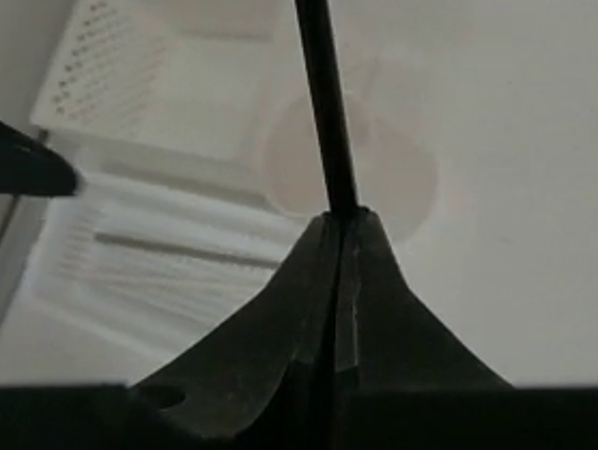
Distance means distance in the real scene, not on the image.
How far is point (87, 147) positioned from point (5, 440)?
0.709 metres

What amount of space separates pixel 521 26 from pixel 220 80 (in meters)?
0.240

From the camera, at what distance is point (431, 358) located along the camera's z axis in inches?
3.34

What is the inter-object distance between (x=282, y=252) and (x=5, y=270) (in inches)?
12.40

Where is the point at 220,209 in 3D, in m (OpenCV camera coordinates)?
(-0.054, -0.011, 0.604)

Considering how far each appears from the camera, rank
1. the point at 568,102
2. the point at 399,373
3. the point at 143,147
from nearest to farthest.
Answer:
the point at 399,373
the point at 568,102
the point at 143,147

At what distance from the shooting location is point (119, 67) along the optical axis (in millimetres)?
649

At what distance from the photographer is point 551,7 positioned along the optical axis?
498 millimetres

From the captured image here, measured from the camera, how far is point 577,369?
1.430 feet

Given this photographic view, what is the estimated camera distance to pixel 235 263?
1.918 ft

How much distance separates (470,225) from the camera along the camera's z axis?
1.619 ft

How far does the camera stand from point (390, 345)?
0.089 meters

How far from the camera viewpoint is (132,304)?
0.632 m

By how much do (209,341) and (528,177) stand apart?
41.1 centimetres

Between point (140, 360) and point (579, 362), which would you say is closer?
point (579, 362)

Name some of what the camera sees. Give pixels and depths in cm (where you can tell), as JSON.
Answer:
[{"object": "white box", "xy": [149, 61], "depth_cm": 66.9}, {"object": "cup", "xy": [364, 164]}]

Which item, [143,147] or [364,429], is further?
[143,147]

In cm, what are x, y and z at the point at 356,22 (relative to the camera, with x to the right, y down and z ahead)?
(4.0, -14.2, 58.5)
